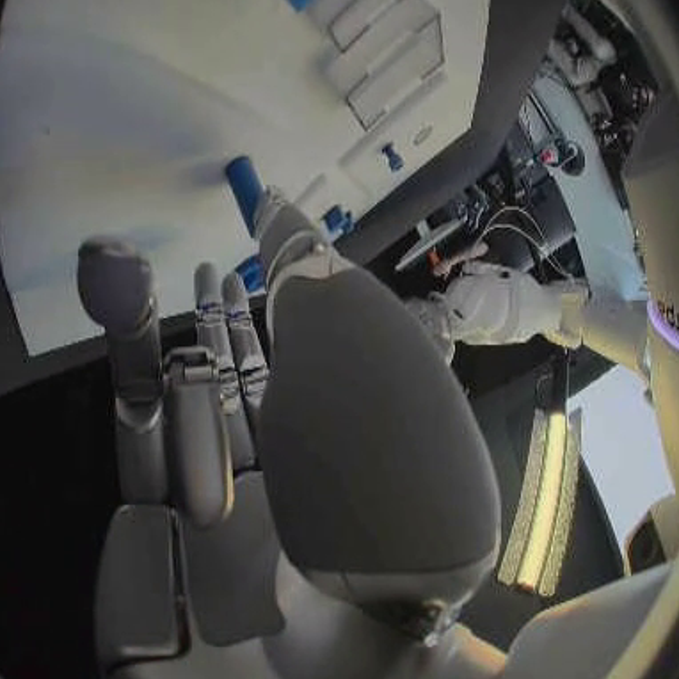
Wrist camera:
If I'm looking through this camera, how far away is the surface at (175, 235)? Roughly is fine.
Close to 13 cm.
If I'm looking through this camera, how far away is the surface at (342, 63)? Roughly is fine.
Close to 9 cm.
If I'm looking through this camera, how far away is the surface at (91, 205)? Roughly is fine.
Close to 7 cm.
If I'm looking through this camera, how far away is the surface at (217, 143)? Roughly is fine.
Close to 10 cm.
